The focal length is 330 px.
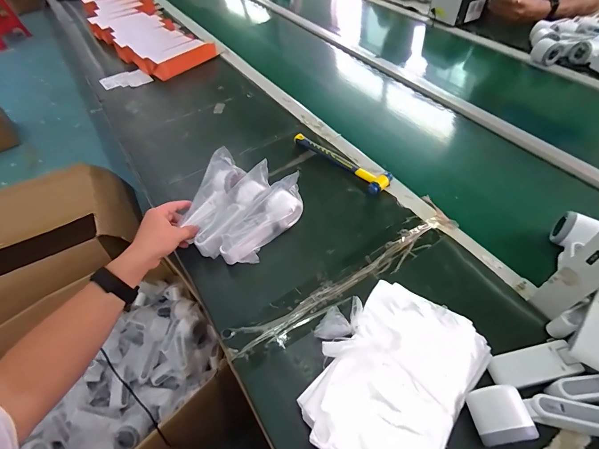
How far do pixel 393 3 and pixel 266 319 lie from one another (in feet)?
4.53

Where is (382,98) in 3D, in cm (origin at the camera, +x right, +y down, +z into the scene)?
(49.9, -76.5, 197.3)

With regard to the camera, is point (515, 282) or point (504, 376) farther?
point (515, 282)

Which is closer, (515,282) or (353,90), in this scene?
(515,282)

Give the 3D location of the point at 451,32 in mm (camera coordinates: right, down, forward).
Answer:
(526, -663, 1127)

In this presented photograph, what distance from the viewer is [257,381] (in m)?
0.45

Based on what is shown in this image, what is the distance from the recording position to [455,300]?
491 mm

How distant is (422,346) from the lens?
41.5cm

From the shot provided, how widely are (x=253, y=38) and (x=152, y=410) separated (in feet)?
5.36

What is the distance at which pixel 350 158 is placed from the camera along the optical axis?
2.357ft

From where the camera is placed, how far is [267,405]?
0.43 meters

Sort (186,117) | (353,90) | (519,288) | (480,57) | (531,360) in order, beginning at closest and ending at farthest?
1. (531,360)
2. (519,288)
3. (186,117)
4. (480,57)
5. (353,90)

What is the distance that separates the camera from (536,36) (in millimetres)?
957

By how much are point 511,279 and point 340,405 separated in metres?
0.34

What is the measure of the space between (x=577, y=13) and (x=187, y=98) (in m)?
1.29

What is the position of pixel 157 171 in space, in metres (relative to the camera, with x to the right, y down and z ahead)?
(-0.322, -0.120, 0.743)

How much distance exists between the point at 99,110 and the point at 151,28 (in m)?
1.46

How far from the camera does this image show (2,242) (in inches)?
45.84

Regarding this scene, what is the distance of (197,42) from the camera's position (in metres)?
1.03

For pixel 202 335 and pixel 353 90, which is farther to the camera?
pixel 353 90

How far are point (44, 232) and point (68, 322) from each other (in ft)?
3.29

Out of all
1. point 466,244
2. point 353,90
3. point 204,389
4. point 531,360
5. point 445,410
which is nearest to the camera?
point 445,410

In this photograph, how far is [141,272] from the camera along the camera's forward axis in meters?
0.49
